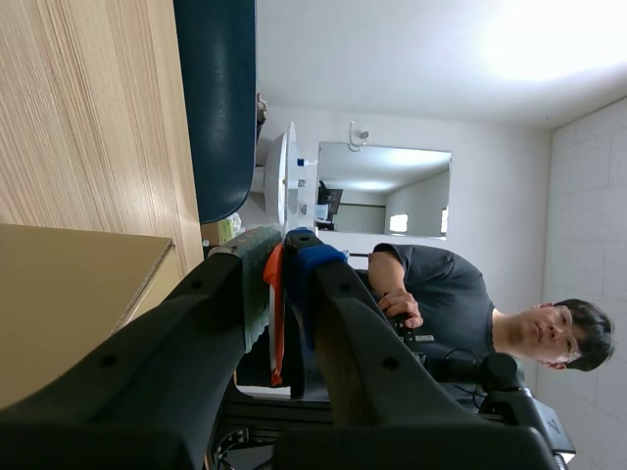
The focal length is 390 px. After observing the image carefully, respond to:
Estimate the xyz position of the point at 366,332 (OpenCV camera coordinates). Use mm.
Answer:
(9, 19, 74)

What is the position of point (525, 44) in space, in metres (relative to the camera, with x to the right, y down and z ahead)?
(0.912, -0.834, 1.676)

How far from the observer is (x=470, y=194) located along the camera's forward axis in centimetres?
266.1

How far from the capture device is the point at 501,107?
2.360 m

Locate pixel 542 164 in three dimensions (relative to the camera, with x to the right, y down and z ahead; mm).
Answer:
(1551, -479, 2648)

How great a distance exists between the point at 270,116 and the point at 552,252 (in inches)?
84.27

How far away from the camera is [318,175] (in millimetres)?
2956

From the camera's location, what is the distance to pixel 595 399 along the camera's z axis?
2.173 metres

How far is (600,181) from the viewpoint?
222.2cm

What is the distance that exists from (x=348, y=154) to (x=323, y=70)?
74.4 cm

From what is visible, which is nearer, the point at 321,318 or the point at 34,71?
the point at 321,318

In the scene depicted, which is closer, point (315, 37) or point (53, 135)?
point (53, 135)

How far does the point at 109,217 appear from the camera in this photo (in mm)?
325

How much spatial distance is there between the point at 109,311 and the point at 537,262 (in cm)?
298.1

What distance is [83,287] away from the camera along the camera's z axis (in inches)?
6.34

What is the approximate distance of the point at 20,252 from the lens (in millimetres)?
174

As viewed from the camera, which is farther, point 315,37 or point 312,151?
point 312,151

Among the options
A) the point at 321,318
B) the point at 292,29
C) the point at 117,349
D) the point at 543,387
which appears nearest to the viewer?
the point at 117,349

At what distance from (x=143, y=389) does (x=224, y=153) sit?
543 millimetres

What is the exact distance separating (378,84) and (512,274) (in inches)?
62.86

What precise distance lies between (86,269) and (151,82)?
10.86 inches

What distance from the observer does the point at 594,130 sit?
2285mm

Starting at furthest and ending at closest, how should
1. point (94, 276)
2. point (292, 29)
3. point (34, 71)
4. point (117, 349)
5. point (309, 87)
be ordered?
1. point (309, 87)
2. point (292, 29)
3. point (34, 71)
4. point (94, 276)
5. point (117, 349)
